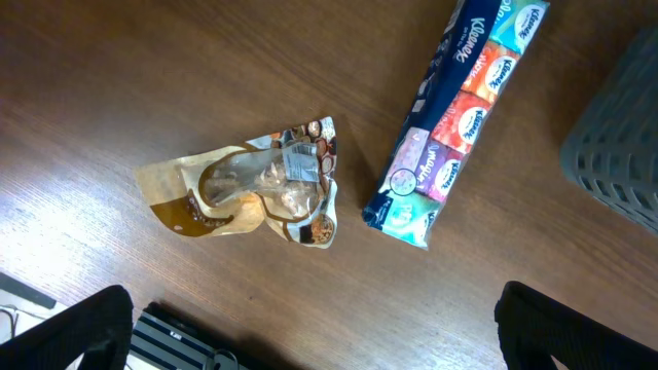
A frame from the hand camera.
**Question:** If you push the brown snack pouch at [248, 190] sideways from its right side, as seen from the camera, does it move away from the gripper or toward the gripper?
**Answer:** Away from the gripper.

**Question:** If the tissue multipack at [452, 114] were pushed straight toward the brown snack pouch at [248, 190], which way would it move from the camera's view, left or right?
**Answer:** Left.

**Question:** Scanning the photo from top to bottom, which of the tissue multipack at [452, 114] or the brown snack pouch at [248, 190] would you reach last?
**Answer:** The brown snack pouch.

